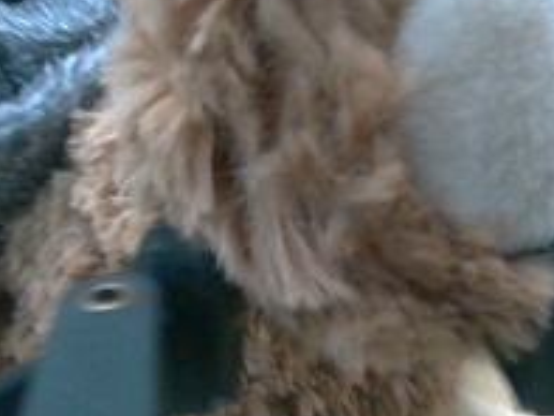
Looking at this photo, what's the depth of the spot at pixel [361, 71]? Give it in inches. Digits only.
3
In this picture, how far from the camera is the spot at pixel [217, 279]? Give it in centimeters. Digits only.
8
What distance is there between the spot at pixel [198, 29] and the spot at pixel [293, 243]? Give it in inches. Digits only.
1
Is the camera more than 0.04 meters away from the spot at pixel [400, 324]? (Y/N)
Y
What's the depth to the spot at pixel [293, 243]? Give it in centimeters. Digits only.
7
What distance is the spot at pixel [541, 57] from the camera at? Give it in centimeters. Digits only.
6
